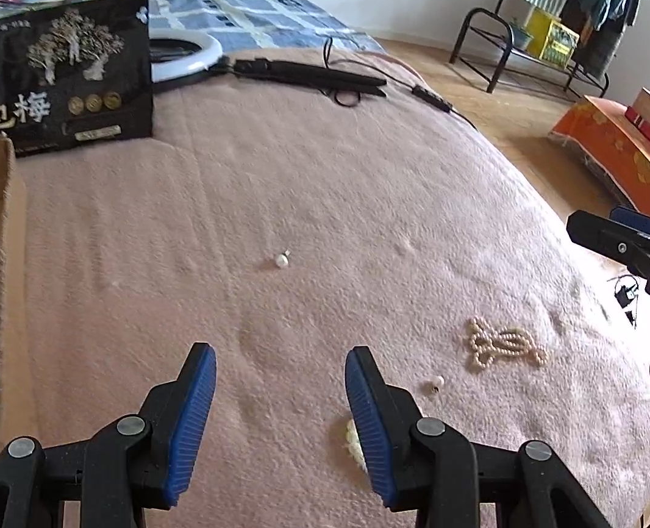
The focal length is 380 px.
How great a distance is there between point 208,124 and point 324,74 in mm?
190

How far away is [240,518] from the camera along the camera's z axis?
16.7 cm

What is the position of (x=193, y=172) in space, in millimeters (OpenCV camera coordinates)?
(-117, -83, 318)

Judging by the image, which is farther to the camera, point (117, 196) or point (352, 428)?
point (117, 196)

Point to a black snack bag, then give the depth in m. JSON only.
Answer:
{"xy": [51, 76], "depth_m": 0.251}

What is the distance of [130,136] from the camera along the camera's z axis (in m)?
0.327

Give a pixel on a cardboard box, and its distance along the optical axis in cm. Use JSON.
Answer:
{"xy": [11, 216], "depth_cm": 18.4}

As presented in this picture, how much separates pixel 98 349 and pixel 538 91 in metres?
2.633

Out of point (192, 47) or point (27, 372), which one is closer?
point (27, 372)

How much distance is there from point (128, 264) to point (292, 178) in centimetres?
16.7

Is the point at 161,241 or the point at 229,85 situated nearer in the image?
the point at 161,241

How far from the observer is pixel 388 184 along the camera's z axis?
369 millimetres

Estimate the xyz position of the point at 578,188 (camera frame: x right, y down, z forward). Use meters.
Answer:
(1.057, -0.300, 1.268)

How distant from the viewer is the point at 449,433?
7.5 centimetres

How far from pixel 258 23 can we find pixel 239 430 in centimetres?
76.2

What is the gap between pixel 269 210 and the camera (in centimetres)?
30.9

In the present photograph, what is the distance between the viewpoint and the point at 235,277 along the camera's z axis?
26.2 cm

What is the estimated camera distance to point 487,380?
0.260m

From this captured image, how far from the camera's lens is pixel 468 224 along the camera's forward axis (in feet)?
1.190
